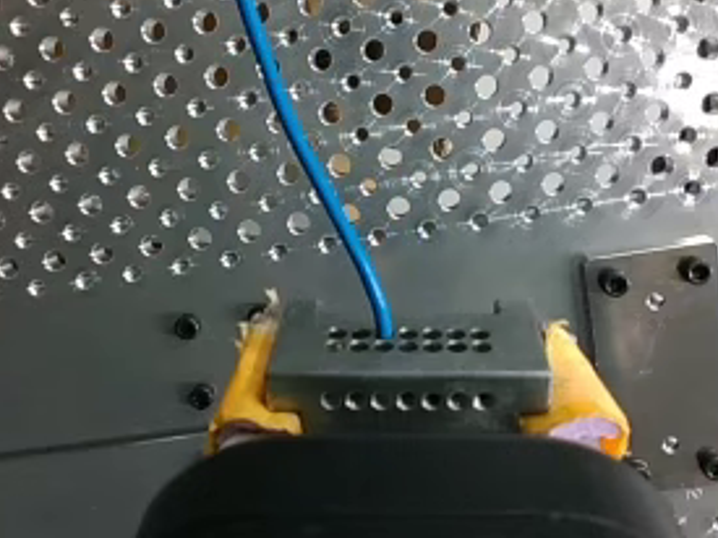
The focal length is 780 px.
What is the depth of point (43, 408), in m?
0.331
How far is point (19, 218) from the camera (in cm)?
31.4
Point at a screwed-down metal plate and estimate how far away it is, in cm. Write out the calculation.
Location: (654, 285)
Endpoints: (650, 250), (681, 483)
Size in the image = √((681 − 650)² + (483 − 250)²) = 235 px
Actual size ≈ 9.7 cm
Depth = focal length × actual size ÷ size in the image = 780 × 9.7 ÷ 235 = 32.2 cm
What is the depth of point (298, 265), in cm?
31.2
